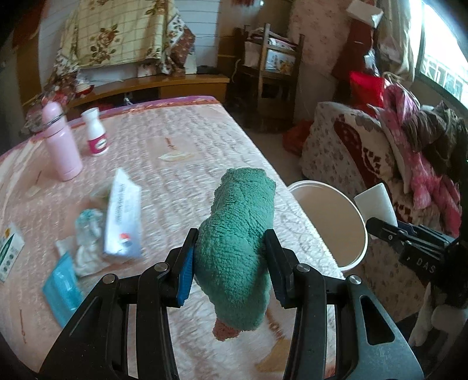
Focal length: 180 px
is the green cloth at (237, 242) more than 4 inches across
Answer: No
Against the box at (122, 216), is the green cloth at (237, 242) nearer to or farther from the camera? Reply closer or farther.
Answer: Closer
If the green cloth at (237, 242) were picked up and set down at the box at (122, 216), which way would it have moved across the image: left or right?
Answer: Left
